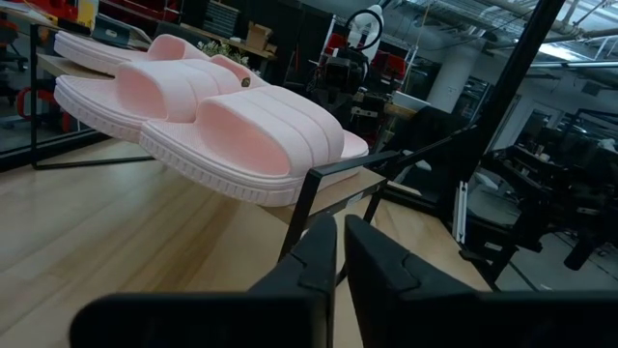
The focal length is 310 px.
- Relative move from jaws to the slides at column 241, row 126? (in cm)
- 5.5 cm left, 1.7 cm up and 10.4 cm forward
